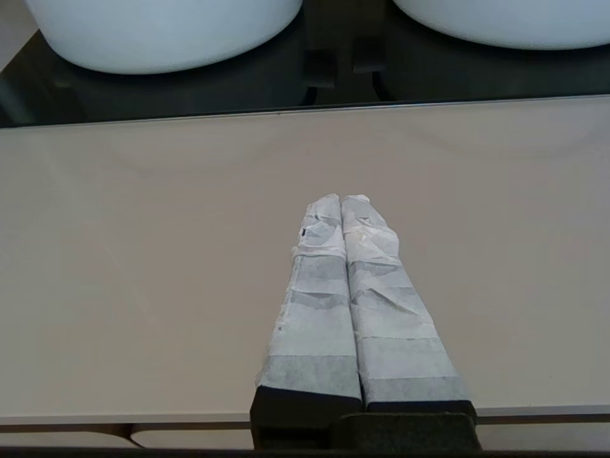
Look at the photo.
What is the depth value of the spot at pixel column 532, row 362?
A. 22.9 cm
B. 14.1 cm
A.
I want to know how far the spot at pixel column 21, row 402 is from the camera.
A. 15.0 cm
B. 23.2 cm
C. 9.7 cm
B.
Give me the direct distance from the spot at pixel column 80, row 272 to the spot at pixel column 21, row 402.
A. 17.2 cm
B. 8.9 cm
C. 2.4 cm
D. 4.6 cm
B.
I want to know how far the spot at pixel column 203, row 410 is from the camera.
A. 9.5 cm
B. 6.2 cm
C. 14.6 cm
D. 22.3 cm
D.
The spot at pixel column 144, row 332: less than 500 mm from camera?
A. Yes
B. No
A.
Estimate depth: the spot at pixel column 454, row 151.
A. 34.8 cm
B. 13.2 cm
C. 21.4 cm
A.
